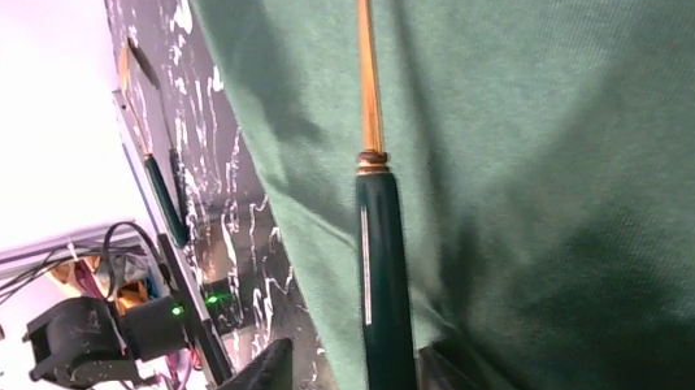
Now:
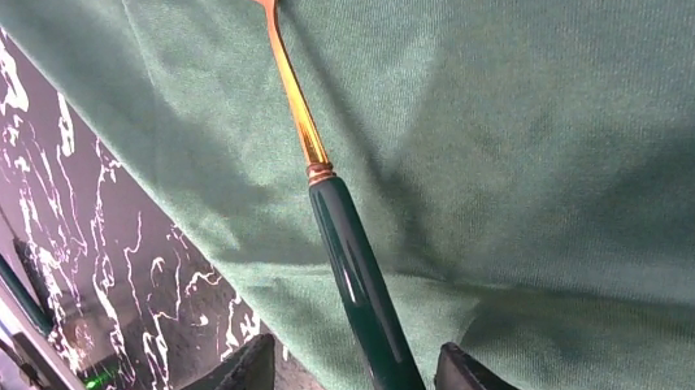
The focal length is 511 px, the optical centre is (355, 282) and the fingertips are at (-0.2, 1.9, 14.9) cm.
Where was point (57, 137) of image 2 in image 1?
[210, 69]
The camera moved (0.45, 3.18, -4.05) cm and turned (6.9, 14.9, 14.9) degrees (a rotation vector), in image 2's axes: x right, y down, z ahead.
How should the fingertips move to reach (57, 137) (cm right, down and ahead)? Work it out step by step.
In image 1: (210, 69)
Lens distortion: small
Corrected for the turn = (210, 69) rotated by (-6.9, -14.9, -14.9) degrees = (13, 181)
Disparity in x = 13 − 57 = -44 px
Pixels from centre = 13 − 355 = -342 px
Depth = (focal length × move right − pixels from centre × move ahead) / disparity = (511 × 0.45 − (-342) × (-4.05)) / (-44) = (229.95 − 1385.1) / (-44) = -1155.15 / (-44) = 26.3 cm
Right of the camera ≈ -15.5 cm
Down from the camera ≈ -7.6 cm
Offset = (right, down, depth) − fingertips = (-15.5, -7.6, 26.3) − (-0.2, 1.9, 14.9) = (-15.3, -9.5, 11.4) cm
Would closing now pinch that exact spot? no
